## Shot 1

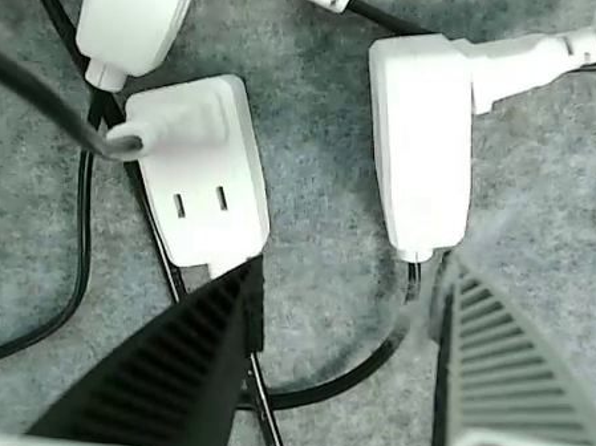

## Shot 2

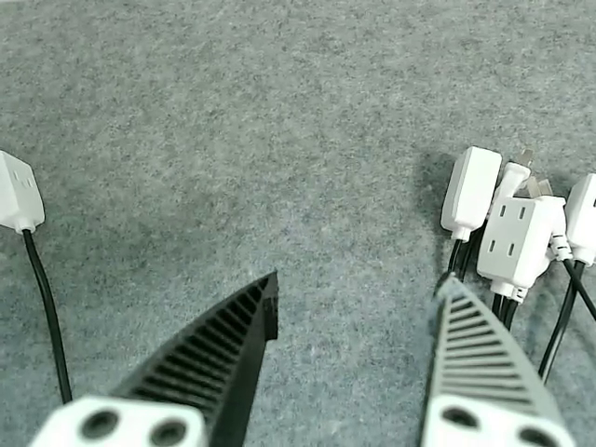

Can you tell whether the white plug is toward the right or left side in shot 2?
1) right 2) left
1
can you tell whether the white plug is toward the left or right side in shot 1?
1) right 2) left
2
